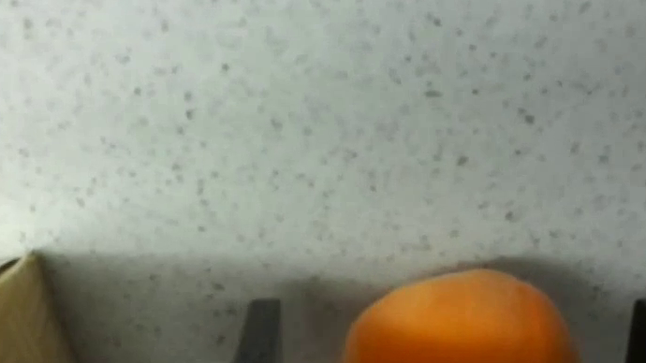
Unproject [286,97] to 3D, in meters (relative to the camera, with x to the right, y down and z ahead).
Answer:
(-0.008, -0.019, 0.158)

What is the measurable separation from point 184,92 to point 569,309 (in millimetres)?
110

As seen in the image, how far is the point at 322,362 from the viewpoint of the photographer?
0.188 m

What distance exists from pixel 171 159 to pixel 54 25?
0.128ft

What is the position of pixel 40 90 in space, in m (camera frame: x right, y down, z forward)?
(-0.066, -0.021, 0.163)

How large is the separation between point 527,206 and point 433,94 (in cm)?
3.6

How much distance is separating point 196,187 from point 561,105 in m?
0.087

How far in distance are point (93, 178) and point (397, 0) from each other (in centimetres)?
8.5

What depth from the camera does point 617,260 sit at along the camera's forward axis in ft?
0.549

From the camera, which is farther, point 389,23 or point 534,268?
point 534,268

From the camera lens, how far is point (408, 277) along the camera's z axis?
175mm

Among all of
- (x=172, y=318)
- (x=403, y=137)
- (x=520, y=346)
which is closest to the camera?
(x=520, y=346)

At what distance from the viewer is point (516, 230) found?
16.7 centimetres

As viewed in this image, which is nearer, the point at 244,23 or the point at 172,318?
the point at 244,23

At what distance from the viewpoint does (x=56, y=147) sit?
169 mm

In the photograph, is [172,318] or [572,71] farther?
[172,318]

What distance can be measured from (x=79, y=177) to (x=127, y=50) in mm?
36

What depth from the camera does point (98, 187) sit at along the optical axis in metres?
0.172

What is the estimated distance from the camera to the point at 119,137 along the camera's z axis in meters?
0.166

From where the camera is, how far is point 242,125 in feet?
0.533

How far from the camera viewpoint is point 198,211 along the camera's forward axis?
0.173m

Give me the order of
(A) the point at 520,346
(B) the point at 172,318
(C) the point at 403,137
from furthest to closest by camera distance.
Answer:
(B) the point at 172,318 > (C) the point at 403,137 > (A) the point at 520,346

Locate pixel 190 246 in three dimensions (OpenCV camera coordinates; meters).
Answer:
(-0.034, 0.017, 0.177)
